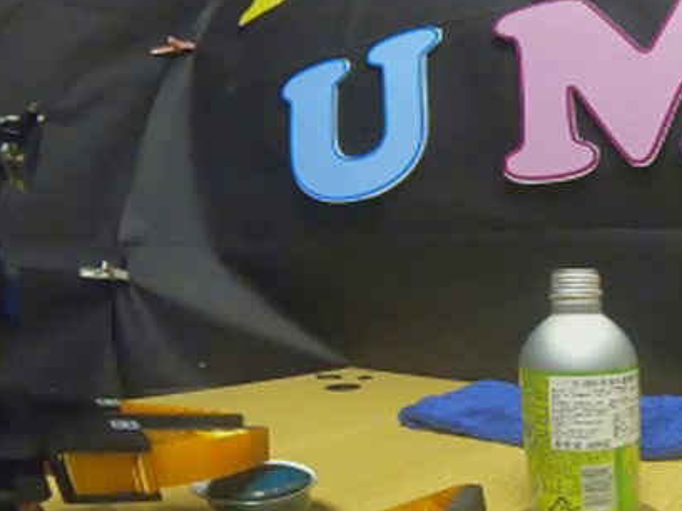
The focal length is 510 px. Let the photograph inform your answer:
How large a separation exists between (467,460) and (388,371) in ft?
1.310

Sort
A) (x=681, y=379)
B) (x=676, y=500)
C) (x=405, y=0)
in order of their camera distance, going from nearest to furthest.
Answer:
(x=676, y=500) < (x=681, y=379) < (x=405, y=0)

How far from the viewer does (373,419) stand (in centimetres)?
53.2

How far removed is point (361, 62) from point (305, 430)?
58.4 cm

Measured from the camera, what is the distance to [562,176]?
20.26 inches

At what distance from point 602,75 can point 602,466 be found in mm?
465

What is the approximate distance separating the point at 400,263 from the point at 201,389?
0.472 meters

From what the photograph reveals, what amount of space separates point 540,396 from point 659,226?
337 mm

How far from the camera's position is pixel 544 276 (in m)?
0.545

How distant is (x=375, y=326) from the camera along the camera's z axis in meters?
0.762

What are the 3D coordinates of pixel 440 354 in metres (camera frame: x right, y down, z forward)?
(0.138, 0.156, 0.680)

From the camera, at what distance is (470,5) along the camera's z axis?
1.968 ft

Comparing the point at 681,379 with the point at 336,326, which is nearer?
the point at 681,379

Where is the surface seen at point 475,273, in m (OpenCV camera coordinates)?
(0.171, 0.026, 0.616)

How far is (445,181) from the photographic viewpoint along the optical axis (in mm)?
635

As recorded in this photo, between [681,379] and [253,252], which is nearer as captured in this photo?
[681,379]

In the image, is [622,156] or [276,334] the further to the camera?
[276,334]

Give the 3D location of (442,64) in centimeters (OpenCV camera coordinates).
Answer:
(10.3, -29.0, 62.9)

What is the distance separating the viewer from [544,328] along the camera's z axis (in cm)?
23.1

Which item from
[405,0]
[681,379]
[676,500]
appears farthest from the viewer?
[405,0]

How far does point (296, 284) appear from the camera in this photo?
0.857 m

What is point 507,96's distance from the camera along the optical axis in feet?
1.836

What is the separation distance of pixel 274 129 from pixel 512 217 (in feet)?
1.481
